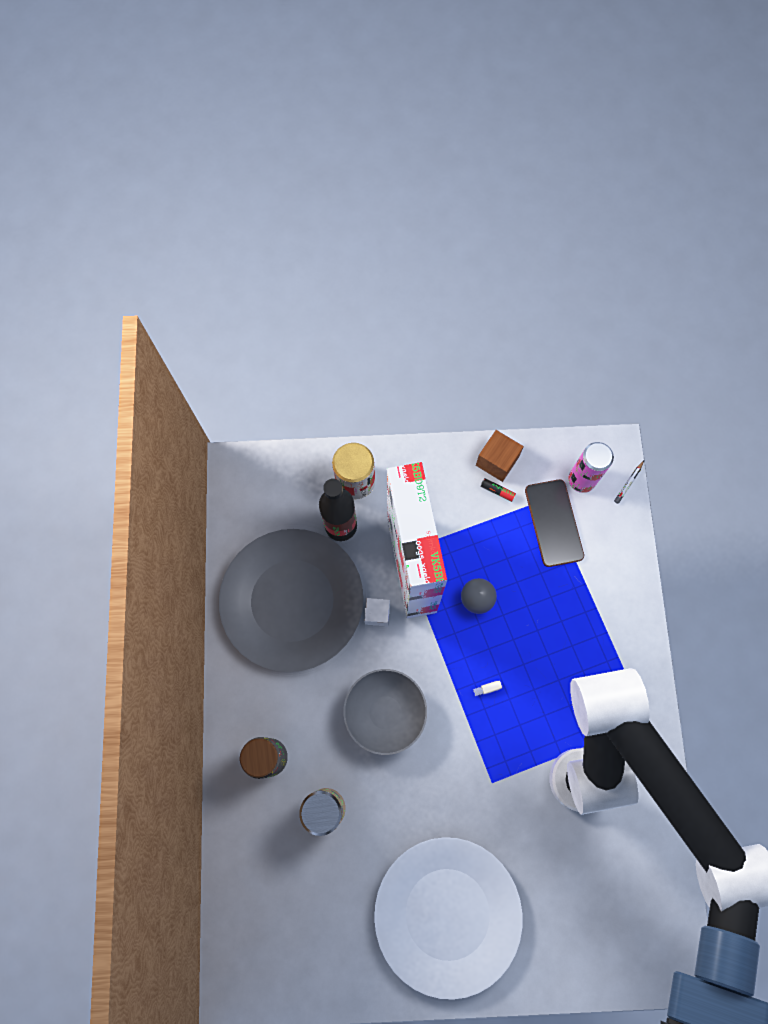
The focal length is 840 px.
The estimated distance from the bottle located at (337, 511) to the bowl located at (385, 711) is 0.36 metres.
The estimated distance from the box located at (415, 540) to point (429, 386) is 1.25 metres.
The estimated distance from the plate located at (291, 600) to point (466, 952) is 0.65 metres.
